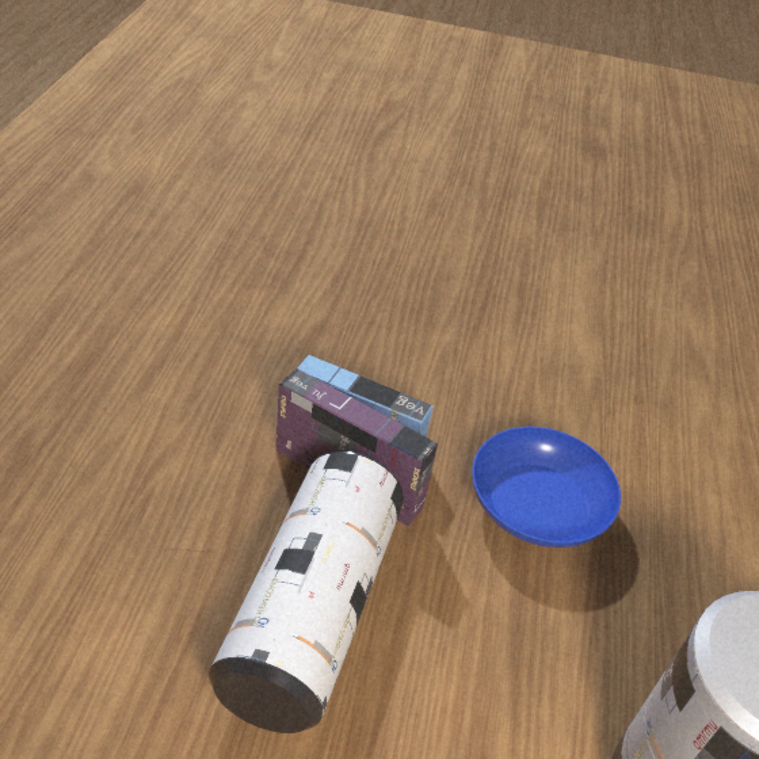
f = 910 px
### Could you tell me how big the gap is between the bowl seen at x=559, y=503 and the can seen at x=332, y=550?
44 millimeters

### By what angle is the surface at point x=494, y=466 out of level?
39 deg

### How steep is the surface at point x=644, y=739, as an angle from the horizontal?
90 deg

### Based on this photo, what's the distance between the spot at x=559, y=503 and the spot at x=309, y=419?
151 millimeters

